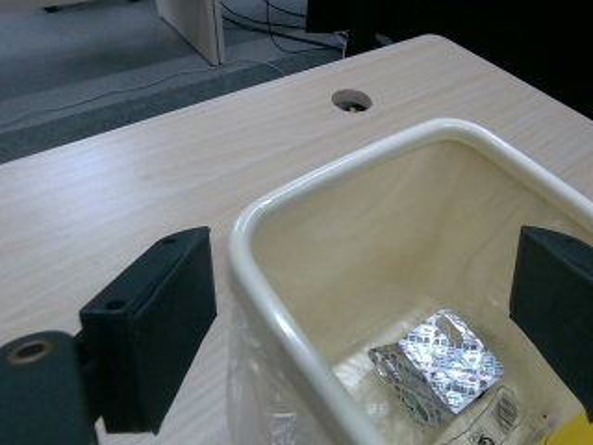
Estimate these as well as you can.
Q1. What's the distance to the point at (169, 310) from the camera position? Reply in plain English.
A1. From the viewpoint of this photo, the point at (169, 310) is 7.7 centimetres away.

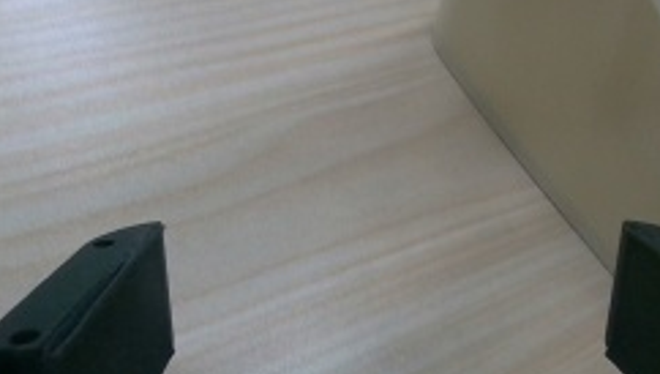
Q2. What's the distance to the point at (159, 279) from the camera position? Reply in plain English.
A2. From the viewpoint of this photo, the point at (159, 279) is 9.1 centimetres away.

